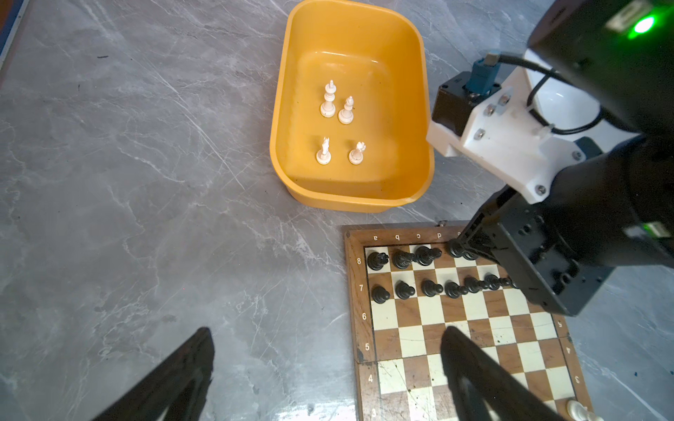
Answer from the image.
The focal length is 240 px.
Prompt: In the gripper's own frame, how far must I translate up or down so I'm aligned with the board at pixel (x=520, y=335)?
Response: 140 millimeters down.

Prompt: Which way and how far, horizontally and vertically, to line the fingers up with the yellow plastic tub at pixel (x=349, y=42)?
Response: 34 millimeters right; 130 millimeters up.

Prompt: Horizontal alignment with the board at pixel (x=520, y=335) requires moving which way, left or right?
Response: Right.

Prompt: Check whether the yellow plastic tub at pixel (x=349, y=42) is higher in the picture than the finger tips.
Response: Yes.

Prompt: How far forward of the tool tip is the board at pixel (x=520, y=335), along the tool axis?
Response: About 103 millimeters.

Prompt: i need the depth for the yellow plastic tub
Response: About 328 millimeters.

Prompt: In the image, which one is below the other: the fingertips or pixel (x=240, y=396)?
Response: Pixel (x=240, y=396).

